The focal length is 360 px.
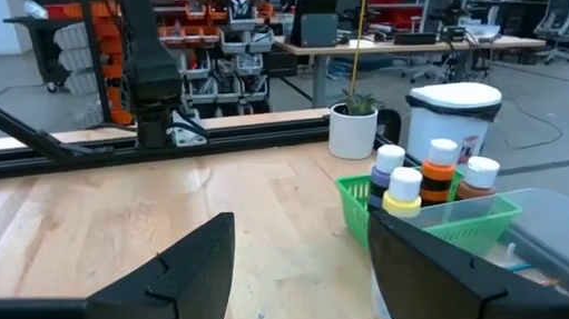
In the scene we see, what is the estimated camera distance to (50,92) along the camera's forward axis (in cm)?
343.0

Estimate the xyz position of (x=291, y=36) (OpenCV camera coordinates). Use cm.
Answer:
(3.7, -75.1, 219.6)

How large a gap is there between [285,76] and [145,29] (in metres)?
3.661

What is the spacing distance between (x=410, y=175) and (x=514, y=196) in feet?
0.367

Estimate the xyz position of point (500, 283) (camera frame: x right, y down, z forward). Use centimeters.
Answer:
(3.8, 2.2, 6.4)

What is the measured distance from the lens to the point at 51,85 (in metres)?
3.499

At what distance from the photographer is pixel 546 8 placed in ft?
17.530

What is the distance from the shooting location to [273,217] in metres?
0.435

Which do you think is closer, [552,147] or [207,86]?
[207,86]

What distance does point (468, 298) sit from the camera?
0.063 m

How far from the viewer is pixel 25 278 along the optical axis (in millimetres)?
331

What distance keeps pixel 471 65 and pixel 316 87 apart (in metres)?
1.203

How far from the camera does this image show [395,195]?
326 mm

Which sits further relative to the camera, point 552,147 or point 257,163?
point 552,147

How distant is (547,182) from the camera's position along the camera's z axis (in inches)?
90.31

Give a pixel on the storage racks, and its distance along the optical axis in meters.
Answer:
(232, 40), 2.079 meters

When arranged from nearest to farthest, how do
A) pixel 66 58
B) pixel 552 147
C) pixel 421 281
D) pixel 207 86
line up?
pixel 421 281, pixel 207 86, pixel 66 58, pixel 552 147

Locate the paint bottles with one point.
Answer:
(428, 180)

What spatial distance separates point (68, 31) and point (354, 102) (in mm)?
2411
